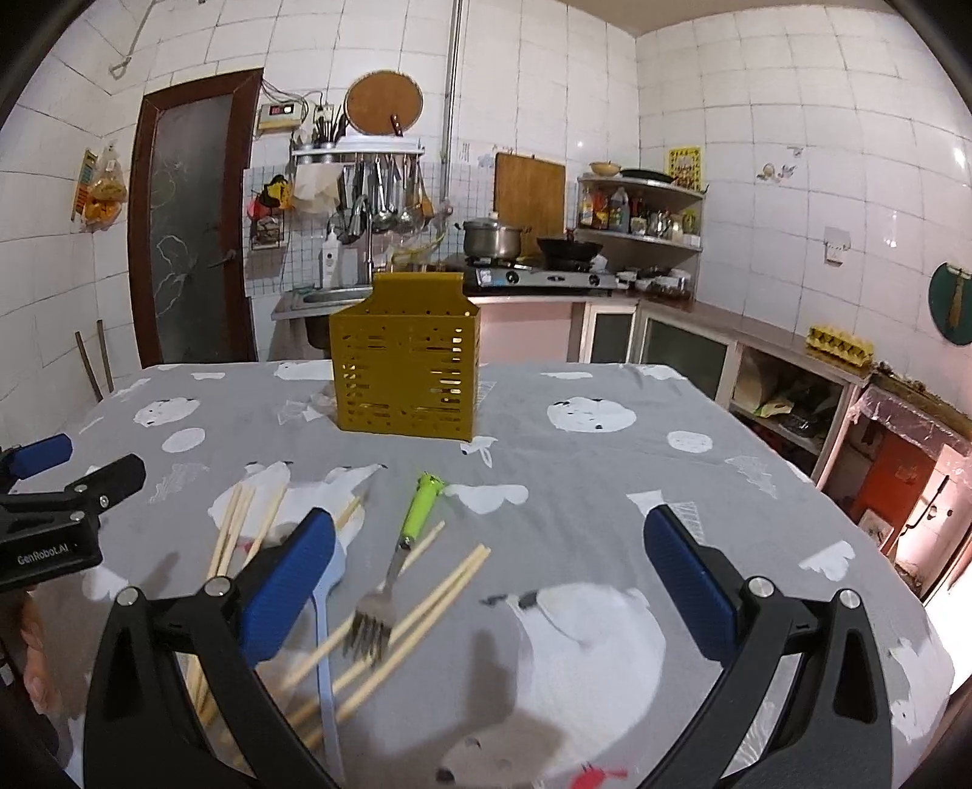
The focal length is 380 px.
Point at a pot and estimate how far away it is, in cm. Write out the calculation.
Location: (492, 240)
Endpoints: (464, 236), (521, 240)
Size in pixels = √((521 - 464)² + (240 - 236)²) = 57 px
Actual size ≈ 23.2 cm
Distance from the camera = focal length · actual size / size in pixels = 380 · 23.2 / 57 = 154.7 cm
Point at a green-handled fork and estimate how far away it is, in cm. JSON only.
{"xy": [401, 547], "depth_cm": 24.4}
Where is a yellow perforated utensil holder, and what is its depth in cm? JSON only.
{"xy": [404, 380], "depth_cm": 37.3}
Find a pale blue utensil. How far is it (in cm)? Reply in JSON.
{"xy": [322, 638], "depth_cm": 16.8}
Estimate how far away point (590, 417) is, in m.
0.446
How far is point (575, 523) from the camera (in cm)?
27.7
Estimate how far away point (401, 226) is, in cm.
151.7
